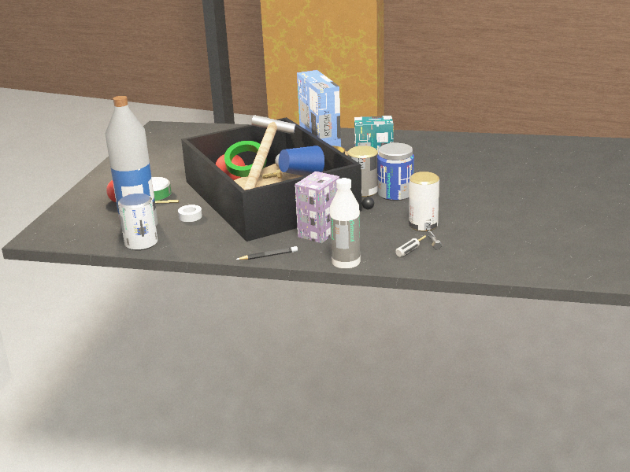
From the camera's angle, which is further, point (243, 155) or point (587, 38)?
point (587, 38)

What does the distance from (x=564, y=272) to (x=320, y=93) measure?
0.783m

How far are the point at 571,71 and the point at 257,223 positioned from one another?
10.182 feet

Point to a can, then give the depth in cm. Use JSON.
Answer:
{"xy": [138, 221], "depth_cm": 182.7}

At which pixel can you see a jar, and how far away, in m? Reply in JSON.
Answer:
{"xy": [394, 171], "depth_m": 1.999}

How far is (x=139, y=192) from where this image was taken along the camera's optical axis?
6.241ft

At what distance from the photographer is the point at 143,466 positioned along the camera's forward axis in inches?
99.43

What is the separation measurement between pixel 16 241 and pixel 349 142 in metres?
0.962

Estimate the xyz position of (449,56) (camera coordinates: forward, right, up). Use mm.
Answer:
(4697, 754, 1010)

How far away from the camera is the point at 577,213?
1.939 m

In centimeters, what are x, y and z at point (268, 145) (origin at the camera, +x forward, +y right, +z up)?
(206.2, -11.5, 22.4)

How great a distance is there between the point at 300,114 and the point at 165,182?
43.5 centimetres

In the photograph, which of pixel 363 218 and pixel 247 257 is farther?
pixel 363 218

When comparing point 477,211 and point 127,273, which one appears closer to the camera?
point 477,211

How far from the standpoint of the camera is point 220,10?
13.018ft

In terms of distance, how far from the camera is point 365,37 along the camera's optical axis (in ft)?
12.442

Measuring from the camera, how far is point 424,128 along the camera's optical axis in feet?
16.240

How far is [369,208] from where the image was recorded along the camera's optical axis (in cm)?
199.2

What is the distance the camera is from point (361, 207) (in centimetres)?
199.3
